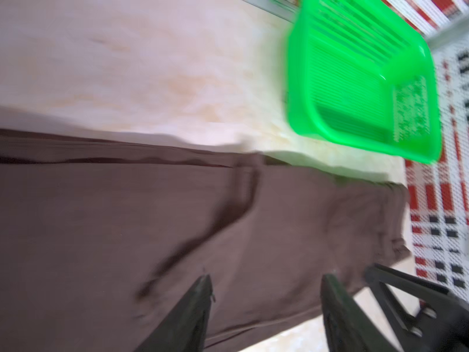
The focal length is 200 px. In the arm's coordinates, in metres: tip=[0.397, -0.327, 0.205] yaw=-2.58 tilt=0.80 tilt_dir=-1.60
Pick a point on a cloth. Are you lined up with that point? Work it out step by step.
Cloth: at (108, 220)
Going straight down, the gripper lands at: (195, 240)
Error right in the picture ≈ -0.088 m
Error up in the picture ≈ 0.025 m
Picture right, in the arm's axes = (cos(yaw), sin(yaw)) = (cos(-2.58), sin(-2.58)) = (-0.846, -0.533)
Picture up, in the arm's axes = (-sin(yaw), cos(yaw)) = (0.533, -0.846)
Move = error right * picture right + error up * picture up = -0.088 * (-0.846, -0.533) + 0.025 * (0.533, -0.846) = (0.088, 0.026) m
Goal = tip + move = (0.397, -0.327) + (0.088, 0.026) = (0.485, -0.301) m
Distance to move = sqrt(0.088^2 + 0.026^2) = 0.092 m
Lined up (within 0.02 m)? 0.092 >= 0.02, so no
